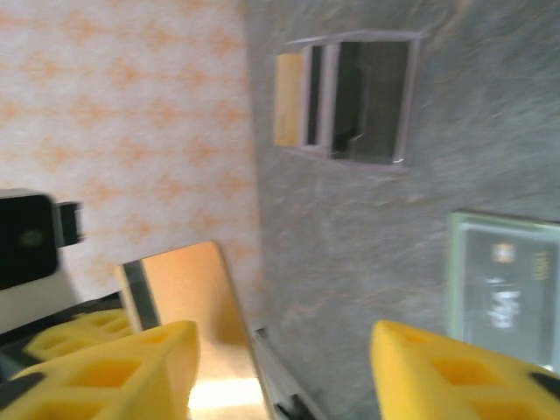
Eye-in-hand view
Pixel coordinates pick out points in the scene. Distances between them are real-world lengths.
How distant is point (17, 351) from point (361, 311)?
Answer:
The distance is about 30.1 centimeters.
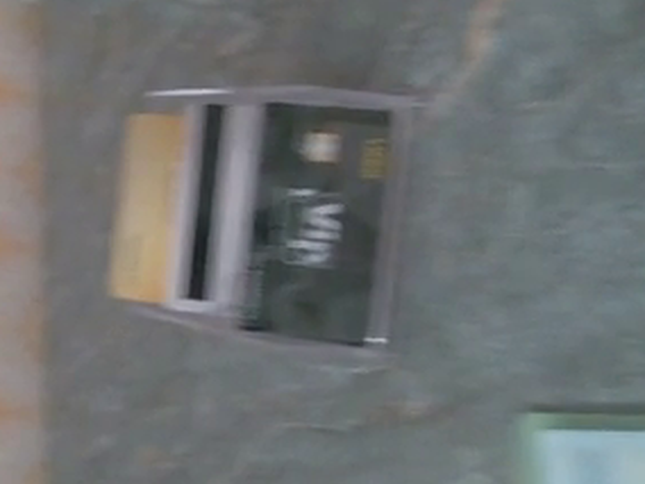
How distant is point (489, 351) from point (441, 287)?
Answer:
The distance is about 3.2 centimeters.
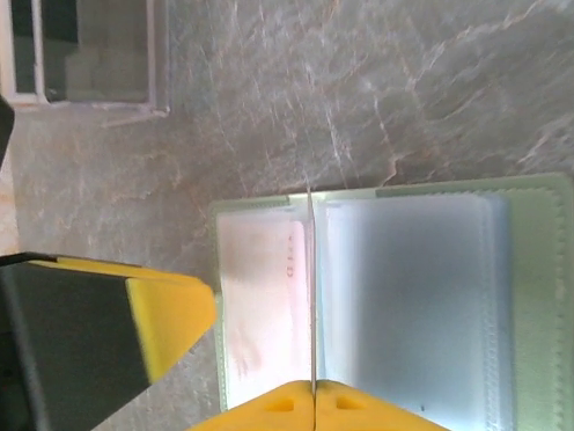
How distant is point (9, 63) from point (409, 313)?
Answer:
The distance is about 26.4 centimeters.
